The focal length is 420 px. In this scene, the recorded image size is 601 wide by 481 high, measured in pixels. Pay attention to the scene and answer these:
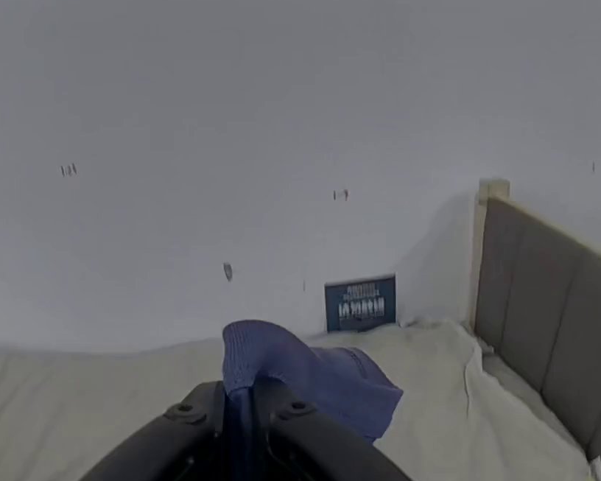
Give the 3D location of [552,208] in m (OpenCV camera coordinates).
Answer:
(0.682, -0.071, 1.010)

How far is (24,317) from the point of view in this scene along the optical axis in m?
0.953

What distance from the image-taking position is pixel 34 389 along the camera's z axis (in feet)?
2.614

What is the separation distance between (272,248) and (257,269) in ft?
0.206

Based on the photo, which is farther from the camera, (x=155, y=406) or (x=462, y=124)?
(x=462, y=124)

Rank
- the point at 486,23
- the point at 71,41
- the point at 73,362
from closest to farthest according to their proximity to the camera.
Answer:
the point at 71,41, the point at 486,23, the point at 73,362

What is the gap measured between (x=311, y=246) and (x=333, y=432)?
0.890m

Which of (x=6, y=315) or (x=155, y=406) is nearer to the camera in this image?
(x=155, y=406)

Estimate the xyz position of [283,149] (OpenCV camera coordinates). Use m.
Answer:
(-0.036, -0.197, 0.889)

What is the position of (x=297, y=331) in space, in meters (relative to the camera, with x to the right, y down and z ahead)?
(-0.004, 0.227, 1.040)

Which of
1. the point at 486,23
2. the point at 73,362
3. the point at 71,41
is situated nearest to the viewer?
the point at 71,41

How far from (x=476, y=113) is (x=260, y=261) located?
61.5cm

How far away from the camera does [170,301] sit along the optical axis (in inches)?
38.53

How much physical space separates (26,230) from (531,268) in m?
1.109

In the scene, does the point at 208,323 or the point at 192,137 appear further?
the point at 208,323

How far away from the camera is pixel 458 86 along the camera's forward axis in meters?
0.881

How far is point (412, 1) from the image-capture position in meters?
0.808

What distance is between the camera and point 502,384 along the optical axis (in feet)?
2.317

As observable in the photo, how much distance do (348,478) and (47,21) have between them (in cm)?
101.4

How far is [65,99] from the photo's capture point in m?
0.793

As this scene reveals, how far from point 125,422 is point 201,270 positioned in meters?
0.389

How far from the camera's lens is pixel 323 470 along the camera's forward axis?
0.069 meters

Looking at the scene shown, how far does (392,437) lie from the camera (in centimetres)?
65.8
